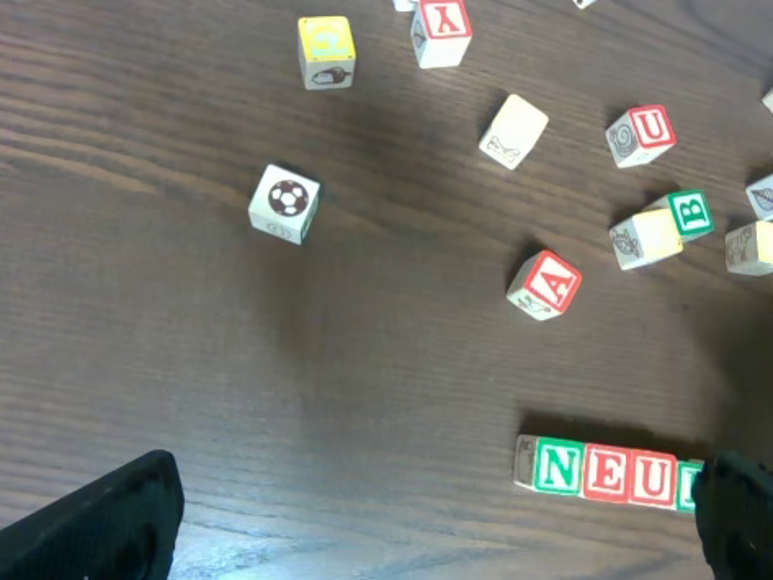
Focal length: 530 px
After spinning the image a half circle, would the wooden cube seen at (759, 244) lie left or right of centre? -> Left.
Imagine arms parked at each side of the frame. Which arm, left or right, would need to stretch less to reach the J-marked block seen at (646, 236)? -> Right.
If you stood opposite the camera facing the lens, which side is the J-marked block seen at (646, 236) on, right or left? -> Left.
